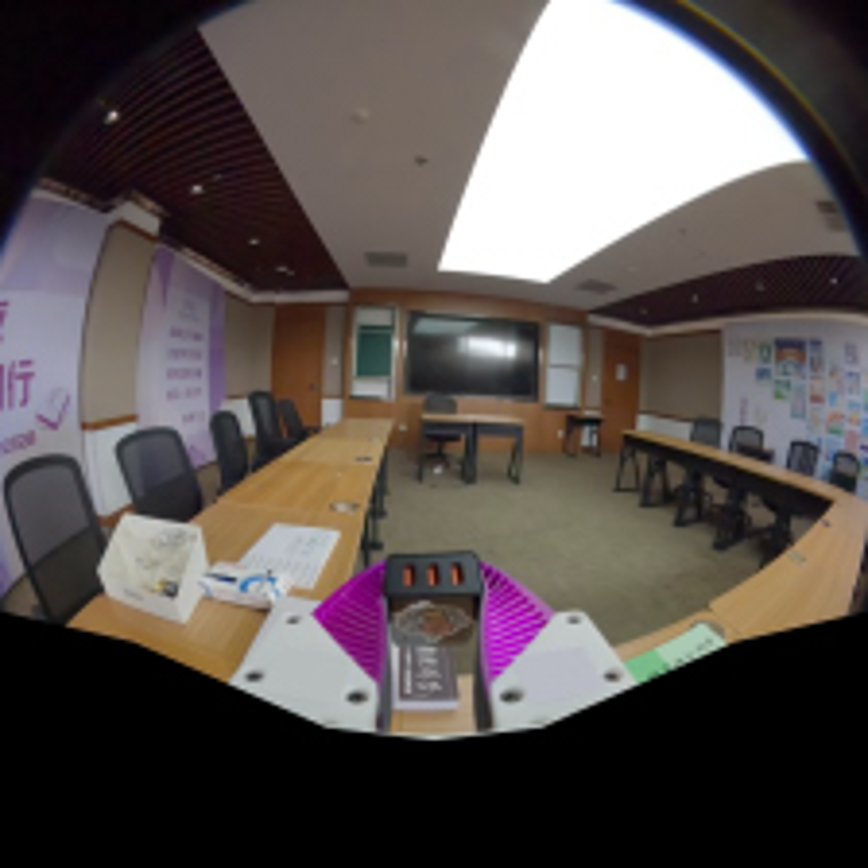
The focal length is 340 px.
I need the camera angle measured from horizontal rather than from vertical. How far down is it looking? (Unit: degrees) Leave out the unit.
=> 8
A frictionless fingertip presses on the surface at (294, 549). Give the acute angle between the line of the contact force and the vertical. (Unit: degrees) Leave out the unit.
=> 1
